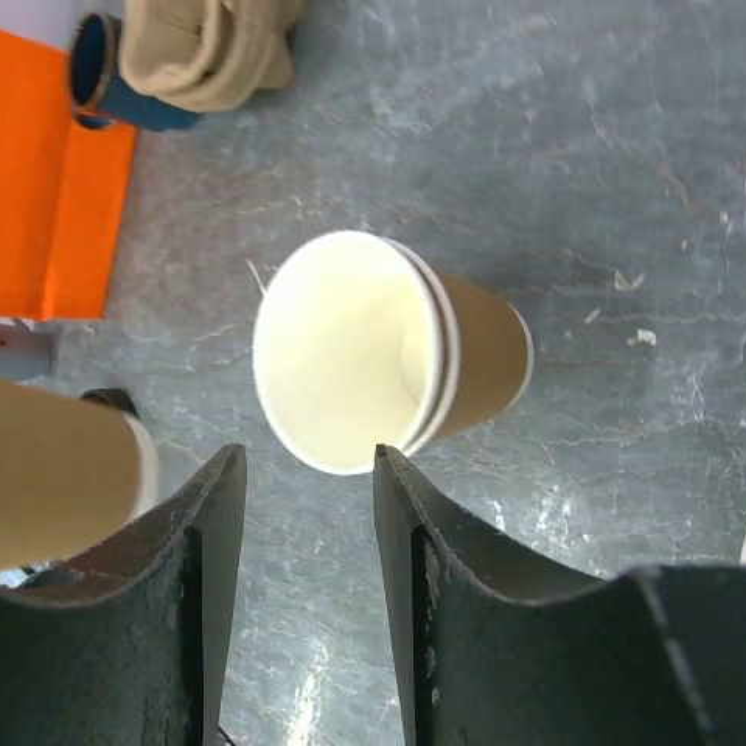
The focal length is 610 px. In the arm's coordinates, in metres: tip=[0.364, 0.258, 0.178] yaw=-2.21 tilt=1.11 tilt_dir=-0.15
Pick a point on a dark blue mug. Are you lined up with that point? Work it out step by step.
Dark blue mug: pixel (104, 100)
Where the gripper would land if it went straight down: (566, 432)
Error right in the picture ≈ -0.266 m
Error up in the picture ≈ 0.214 m
Picture right, in the arm's axes = (cos(yaw), sin(yaw)) = (cos(-2.21), sin(-2.21)) = (-0.597, -0.803)
Picture up, in the arm's axes = (-sin(yaw), cos(yaw)) = (0.803, -0.597)
Move = error right · picture right + error up · picture up = -0.266 · (-0.597, -0.803) + 0.214 · (0.803, -0.597) = (0.331, 0.086) m
Target = tip + move = (0.364, 0.258) + (0.331, 0.086) = (0.695, 0.344) m
Length of the move = √(0.331² + 0.086²) = 0.342 m
Lined up (within 0.02 m)? 0.342 ≥ 0.02, so no
